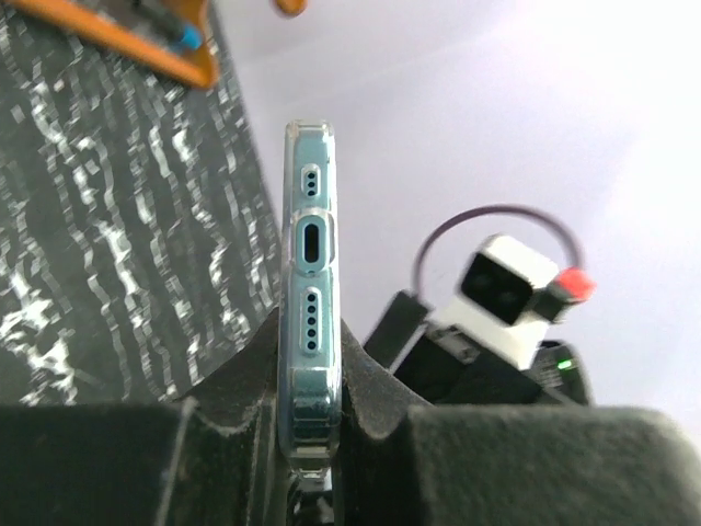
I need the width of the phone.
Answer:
1.2 centimetres
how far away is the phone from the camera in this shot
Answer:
9.4 centimetres
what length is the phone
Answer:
8.0 centimetres
